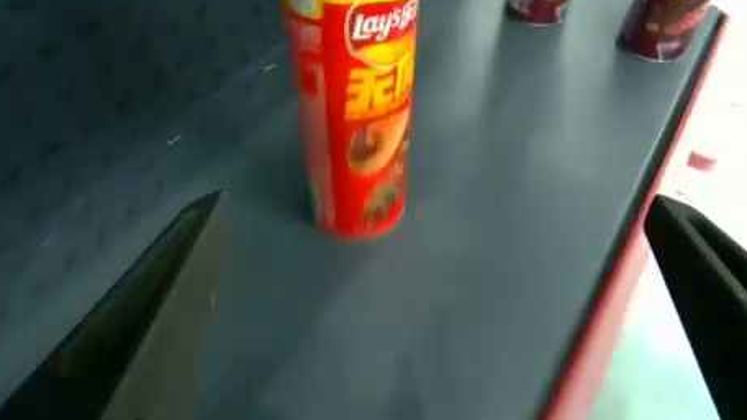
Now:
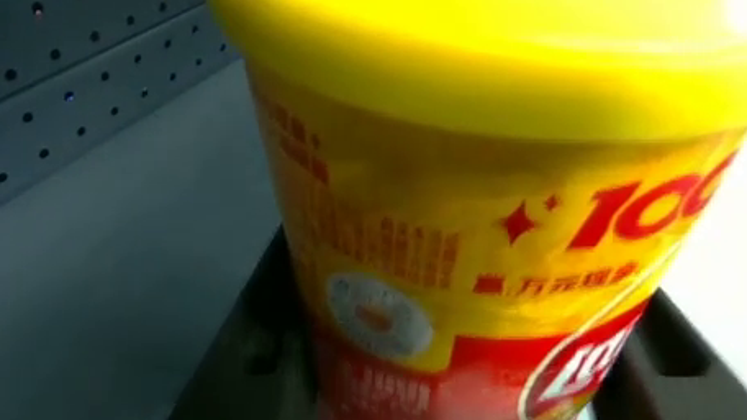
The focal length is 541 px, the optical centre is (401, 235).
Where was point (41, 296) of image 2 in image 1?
[249, 224]
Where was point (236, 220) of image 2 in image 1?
hidden
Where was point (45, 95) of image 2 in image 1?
[237, 84]
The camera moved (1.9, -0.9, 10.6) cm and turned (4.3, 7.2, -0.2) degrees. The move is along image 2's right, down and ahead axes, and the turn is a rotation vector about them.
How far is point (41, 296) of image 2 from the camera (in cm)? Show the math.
In image 1: (249, 224)
Lens distortion: small
With the camera's turn undone = (249, 224) rotated by (-4.3, -7.2, 0.2) degrees = (172, 264)
Parallax in x = 172 - 41 = 131 px
Pixels from centre = 172 - 401 = -229 px
Depth = (focal length * move right - pixels from centre * move ahead) / parallax = (541 * 1.9 - (-229) * 10.6) / 131 = (1027.9 - (-2427.4)) / 131 = 3455.3 / 131 = 26.4 cm
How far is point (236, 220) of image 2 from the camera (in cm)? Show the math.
In image 1: hidden, so can't triangulate
Estimated depth ~ 30.7 cm
